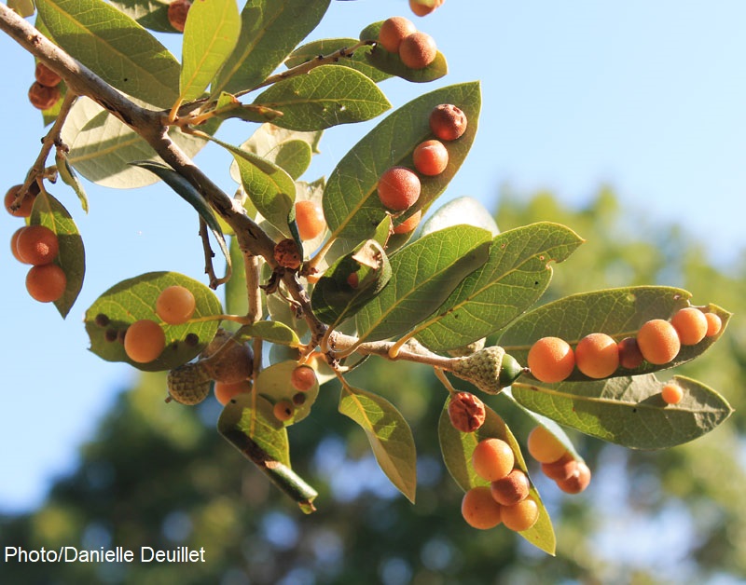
Give the depth of the cluster of galls at (623, 351) relative to the camera. In inches, please. Leave out the unit.
Answer: 10.8
What distance is the sunlit leaf at (628, 409) from the camera at? In inches, please. Leave out the unit.
Answer: 11.5
From the sunlit leaf at (628, 409), how far is the green leaf at (607, 321)? In inches, please. Leave out the unit.
Answer: 1.0
The green leaf at (607, 321) — depth? In inches, please. Leave out the unit.
Answer: 11.2
Range to the green acorn at (488, 369)? In inches, please. Leave out the unit.
Answer: 10.5
depth from camera for the point at (251, 30)
In inches, please. Leave out the unit.
Answer: 11.1
How far are the green acorn at (488, 369) and the cluster of galls at (623, 351) from each other? In inches, please. Leave out the unit.
Answer: 1.4
Guess how far the point at (443, 128) is from the lens. In inches, please. Leave out the unit.
Answer: 11.0
